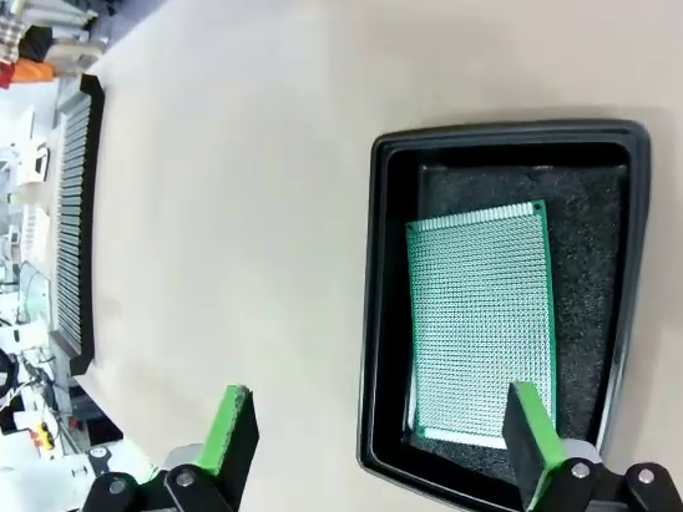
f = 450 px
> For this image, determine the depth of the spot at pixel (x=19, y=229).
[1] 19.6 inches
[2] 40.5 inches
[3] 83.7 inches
[3]
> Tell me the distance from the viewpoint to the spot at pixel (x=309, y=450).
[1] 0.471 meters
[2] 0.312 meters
[2]
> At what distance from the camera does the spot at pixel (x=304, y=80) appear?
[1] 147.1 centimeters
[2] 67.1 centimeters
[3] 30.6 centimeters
[3]
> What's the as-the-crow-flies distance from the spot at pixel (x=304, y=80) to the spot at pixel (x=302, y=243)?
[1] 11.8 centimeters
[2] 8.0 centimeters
[1]
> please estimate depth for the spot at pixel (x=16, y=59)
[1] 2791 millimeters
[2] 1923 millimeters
[1]
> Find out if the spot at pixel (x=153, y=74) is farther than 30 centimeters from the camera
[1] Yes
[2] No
[1]
